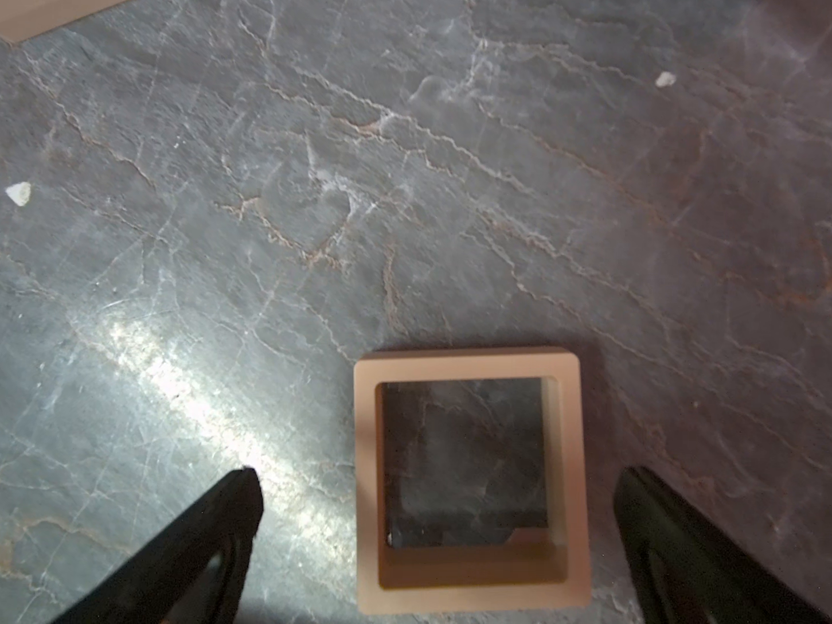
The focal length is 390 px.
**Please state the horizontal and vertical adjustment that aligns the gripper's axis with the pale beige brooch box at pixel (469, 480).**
0.012 meters to the right; 0.032 meters down

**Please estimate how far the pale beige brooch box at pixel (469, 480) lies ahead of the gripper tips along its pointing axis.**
0.027 meters

